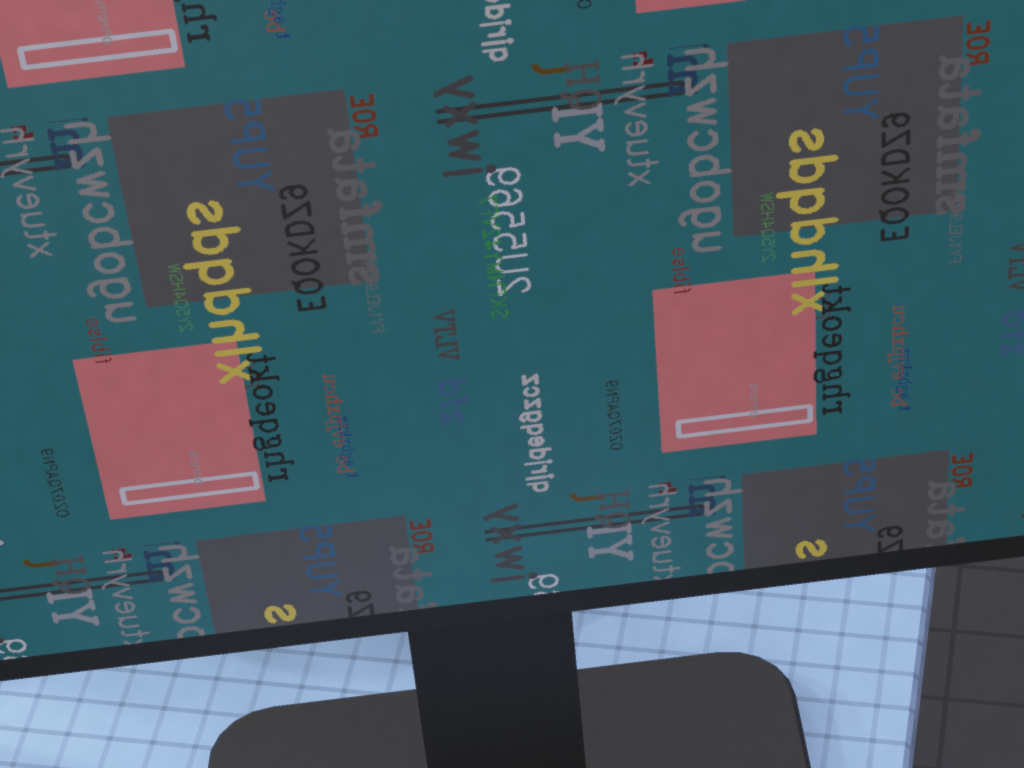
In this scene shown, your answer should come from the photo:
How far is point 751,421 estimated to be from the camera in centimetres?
99.1

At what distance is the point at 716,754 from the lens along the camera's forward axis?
116.5cm

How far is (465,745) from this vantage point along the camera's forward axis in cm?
110.2

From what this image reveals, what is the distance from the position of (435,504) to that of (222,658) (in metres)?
0.252

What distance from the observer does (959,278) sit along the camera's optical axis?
957 mm

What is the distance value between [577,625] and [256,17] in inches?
16.64

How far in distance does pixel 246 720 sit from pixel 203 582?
7.35 inches

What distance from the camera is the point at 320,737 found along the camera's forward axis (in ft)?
3.887

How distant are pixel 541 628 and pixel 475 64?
0.818ft

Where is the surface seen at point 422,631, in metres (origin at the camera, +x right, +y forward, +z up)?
(-0.030, 1.059, -0.082)

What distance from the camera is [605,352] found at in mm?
964

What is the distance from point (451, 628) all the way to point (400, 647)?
17.0 cm

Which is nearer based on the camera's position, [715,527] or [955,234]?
[955,234]

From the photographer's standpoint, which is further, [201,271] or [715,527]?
[715,527]

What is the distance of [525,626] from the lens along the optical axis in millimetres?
1062

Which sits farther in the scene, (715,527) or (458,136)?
(715,527)

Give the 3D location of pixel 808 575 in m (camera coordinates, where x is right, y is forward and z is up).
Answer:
(0.097, 1.044, -0.063)

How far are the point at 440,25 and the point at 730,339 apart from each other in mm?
152

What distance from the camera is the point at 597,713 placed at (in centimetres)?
118.3

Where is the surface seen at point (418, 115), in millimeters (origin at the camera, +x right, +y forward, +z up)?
(-26, 893, 75)

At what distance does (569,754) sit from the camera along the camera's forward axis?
1.111 m
